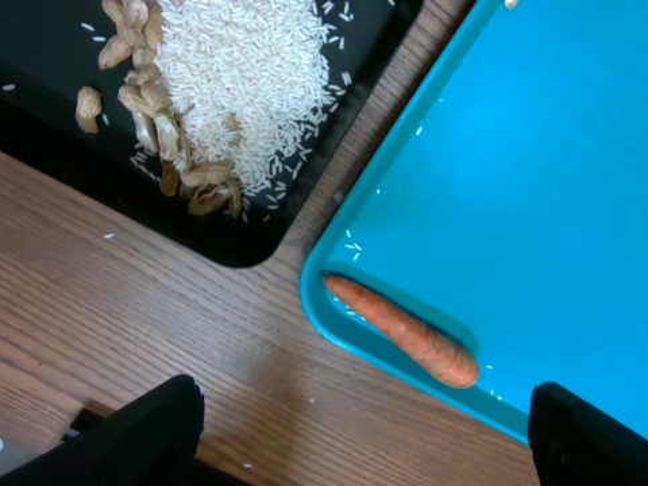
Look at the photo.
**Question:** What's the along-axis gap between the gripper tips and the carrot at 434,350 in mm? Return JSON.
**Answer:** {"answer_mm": 159}

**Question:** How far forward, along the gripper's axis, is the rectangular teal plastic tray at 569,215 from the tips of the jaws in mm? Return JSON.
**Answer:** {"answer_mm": 194}

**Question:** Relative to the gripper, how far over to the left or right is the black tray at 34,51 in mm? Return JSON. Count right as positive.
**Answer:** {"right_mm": -181}

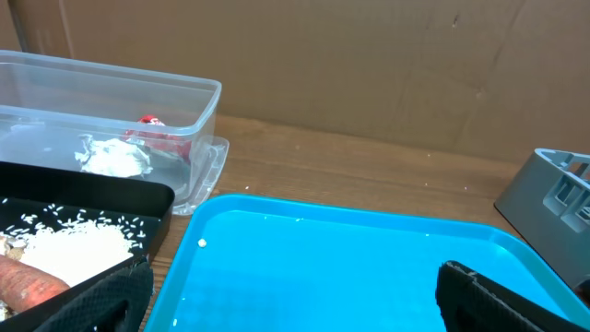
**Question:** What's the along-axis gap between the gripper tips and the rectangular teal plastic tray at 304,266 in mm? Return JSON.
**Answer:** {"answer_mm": 159}

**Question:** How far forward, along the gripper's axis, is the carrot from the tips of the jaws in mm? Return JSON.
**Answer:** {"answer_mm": 79}

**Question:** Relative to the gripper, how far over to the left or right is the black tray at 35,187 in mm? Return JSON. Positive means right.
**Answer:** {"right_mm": -276}

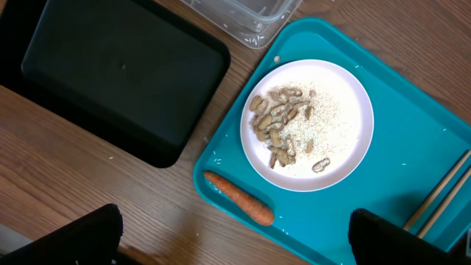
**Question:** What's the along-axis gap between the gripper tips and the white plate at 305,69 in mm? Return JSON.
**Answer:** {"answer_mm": 266}

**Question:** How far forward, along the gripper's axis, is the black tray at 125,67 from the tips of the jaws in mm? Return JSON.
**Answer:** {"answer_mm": 270}

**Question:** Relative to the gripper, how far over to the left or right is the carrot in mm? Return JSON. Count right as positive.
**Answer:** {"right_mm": 26}

